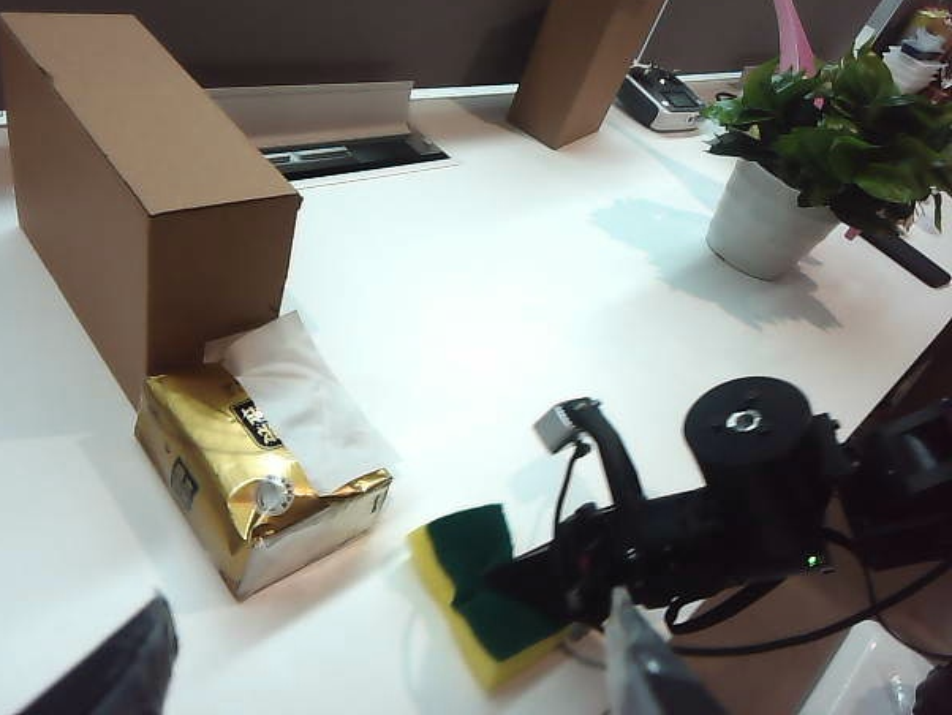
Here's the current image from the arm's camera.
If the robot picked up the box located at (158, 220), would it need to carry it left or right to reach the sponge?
right
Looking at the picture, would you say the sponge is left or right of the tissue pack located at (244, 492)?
right
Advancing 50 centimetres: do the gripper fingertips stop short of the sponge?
No
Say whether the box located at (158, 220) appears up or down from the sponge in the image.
up
